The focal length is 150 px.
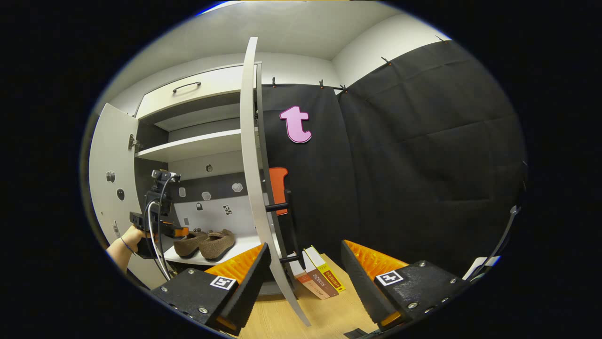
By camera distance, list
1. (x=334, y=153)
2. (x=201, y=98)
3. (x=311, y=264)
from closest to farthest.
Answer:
(x=201, y=98) < (x=311, y=264) < (x=334, y=153)

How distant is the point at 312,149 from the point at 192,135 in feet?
2.239

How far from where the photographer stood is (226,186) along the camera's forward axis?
648 mm

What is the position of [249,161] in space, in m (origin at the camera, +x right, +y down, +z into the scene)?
(-0.054, -0.014, 0.149)

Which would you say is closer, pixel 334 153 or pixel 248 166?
pixel 248 166

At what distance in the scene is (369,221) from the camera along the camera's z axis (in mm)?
862

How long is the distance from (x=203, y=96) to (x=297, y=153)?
600 mm

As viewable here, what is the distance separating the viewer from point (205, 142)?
0.413m

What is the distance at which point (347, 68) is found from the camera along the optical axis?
130.6 centimetres

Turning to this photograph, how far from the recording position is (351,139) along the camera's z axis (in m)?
0.969

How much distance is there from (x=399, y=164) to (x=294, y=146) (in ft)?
1.979

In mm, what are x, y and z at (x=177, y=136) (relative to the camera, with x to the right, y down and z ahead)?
(-639, -211, 548)

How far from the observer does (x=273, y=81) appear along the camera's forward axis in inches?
35.02

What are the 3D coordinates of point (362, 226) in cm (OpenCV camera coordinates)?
(41.6, 41.1, 90.6)

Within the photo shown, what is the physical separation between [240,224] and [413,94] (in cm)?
119.8

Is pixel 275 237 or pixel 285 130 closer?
pixel 275 237

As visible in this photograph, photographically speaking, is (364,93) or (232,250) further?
(364,93)

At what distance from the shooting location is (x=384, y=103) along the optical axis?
717 millimetres

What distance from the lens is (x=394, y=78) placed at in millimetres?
606

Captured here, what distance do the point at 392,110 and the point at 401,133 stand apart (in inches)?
6.65

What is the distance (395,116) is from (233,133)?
817 mm

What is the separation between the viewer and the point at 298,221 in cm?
82.3

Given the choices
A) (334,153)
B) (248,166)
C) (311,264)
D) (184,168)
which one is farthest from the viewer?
(334,153)
